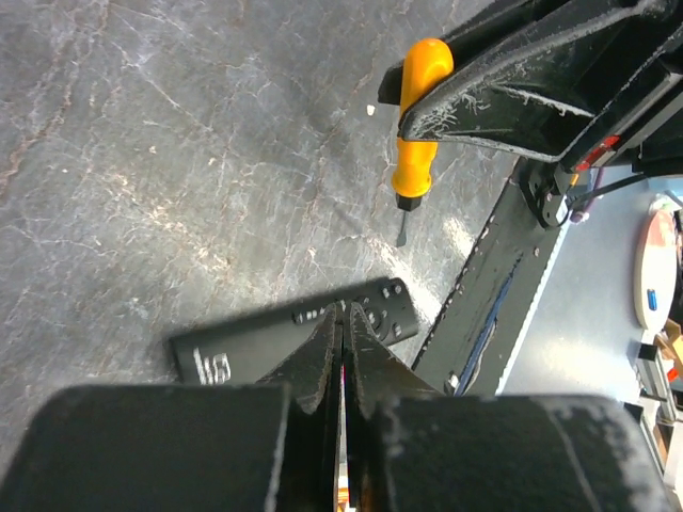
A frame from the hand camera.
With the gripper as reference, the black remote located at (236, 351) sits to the left.
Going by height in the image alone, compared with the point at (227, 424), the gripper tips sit higher.
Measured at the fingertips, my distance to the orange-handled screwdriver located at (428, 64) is 9.1cm.
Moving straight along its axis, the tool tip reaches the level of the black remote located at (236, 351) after 1.0cm.
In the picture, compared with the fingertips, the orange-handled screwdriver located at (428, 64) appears higher.
